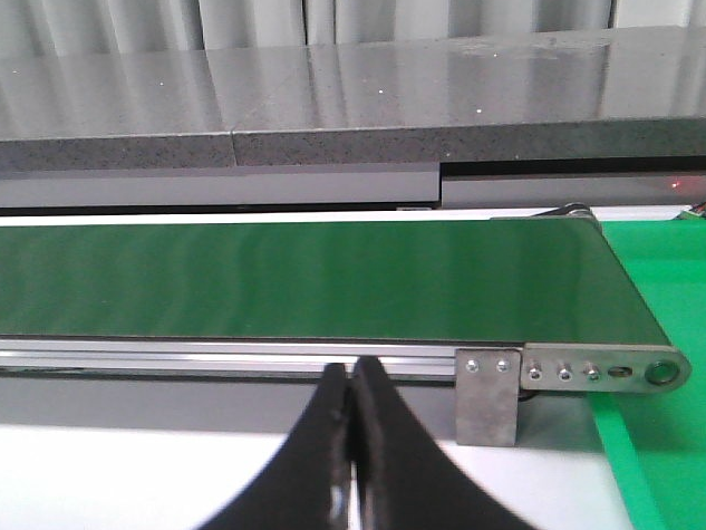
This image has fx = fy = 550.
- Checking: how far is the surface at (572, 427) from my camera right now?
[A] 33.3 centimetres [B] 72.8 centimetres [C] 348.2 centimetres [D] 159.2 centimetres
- A
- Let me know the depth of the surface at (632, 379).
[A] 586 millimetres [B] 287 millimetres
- B
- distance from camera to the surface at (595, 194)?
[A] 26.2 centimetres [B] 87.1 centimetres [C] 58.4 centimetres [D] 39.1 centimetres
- C
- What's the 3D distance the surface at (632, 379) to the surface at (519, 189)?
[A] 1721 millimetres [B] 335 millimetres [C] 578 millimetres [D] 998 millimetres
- B
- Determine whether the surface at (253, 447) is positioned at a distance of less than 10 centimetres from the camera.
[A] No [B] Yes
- A
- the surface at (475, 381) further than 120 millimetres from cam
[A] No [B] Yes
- B
